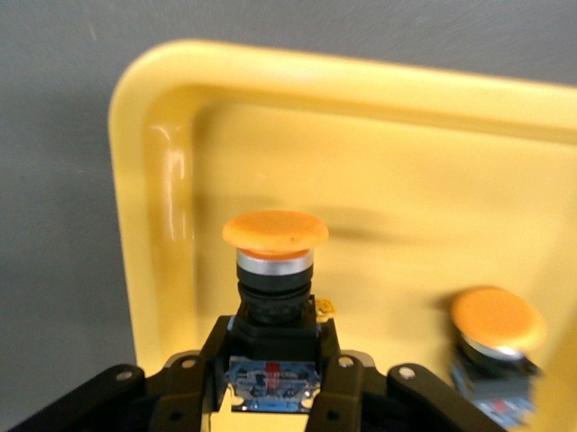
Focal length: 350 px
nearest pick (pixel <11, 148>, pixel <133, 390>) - pixel <133, 390>
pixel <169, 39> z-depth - 6.1 in
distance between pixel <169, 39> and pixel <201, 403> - 5.8 in
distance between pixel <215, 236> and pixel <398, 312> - 4.6 in
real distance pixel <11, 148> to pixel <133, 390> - 6.0 in
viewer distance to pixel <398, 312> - 8.1 in
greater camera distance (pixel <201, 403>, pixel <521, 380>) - pixel <521, 380>
